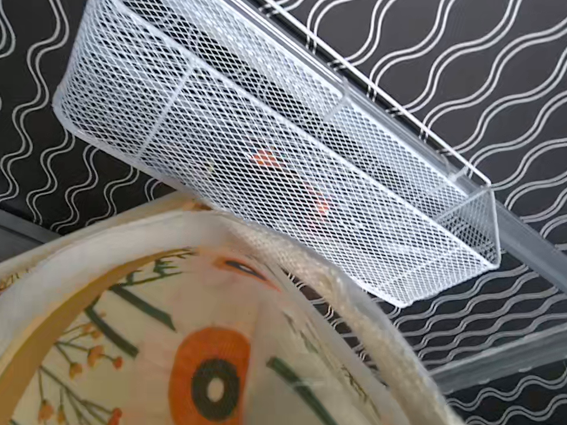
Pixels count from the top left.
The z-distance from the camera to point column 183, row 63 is 24cm.
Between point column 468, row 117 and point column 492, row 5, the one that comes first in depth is point column 492, row 5.
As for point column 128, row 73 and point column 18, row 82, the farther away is point column 18, row 82.
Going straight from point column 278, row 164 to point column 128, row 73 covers 12cm.
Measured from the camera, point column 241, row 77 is 36cm away.
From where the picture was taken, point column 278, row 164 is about 30cm away.
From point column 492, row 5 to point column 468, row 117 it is 11cm.
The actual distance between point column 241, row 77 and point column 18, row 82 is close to 25cm.
